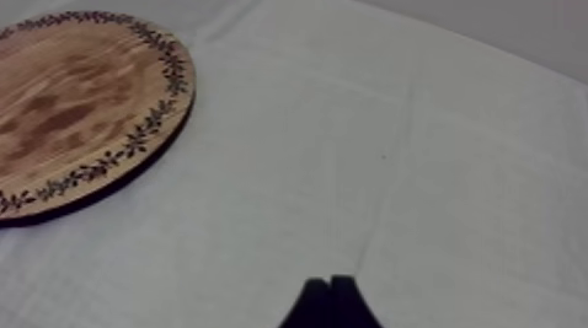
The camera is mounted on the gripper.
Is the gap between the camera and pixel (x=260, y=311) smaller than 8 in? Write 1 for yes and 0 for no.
0

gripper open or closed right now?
It looks closed, with the two dark fingertips nearly touching.

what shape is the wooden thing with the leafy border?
round, a flat disc

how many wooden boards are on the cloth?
There is one wooden board.

